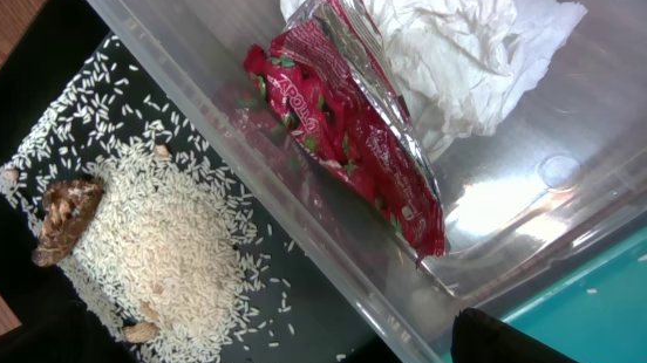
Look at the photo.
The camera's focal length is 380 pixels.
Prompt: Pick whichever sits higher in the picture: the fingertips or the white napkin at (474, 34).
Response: The white napkin at (474, 34)

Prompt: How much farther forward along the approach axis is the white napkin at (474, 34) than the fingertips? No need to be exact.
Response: 104 millimetres

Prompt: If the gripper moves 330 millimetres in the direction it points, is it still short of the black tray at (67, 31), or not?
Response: Nope

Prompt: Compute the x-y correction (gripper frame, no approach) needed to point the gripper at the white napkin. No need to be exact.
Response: Right 87 millimetres / up 61 millimetres

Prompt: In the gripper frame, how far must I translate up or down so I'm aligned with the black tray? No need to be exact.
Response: Up 58 millimetres

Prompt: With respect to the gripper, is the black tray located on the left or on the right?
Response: Left

